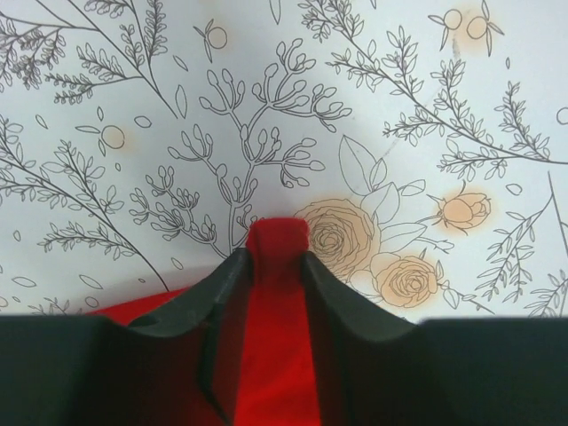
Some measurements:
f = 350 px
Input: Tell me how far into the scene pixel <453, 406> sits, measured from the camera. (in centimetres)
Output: 2.9
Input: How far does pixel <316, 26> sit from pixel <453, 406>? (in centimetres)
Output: 11.9
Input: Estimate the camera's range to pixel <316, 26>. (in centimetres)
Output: 11.7
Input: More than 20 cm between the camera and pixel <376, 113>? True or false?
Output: False
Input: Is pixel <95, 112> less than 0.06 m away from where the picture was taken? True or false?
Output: False
